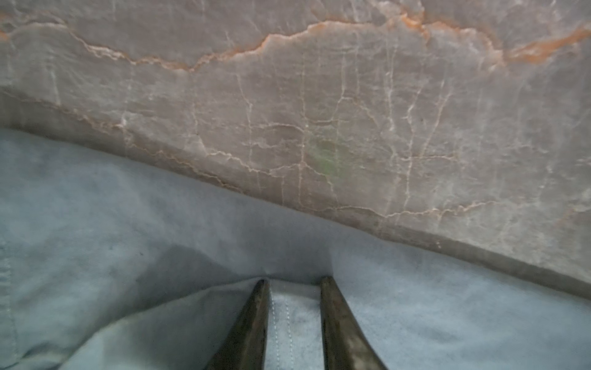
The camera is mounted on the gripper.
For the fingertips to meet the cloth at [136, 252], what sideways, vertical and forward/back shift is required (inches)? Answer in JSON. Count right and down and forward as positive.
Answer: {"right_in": -2.6, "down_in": -0.8, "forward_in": 0.2}
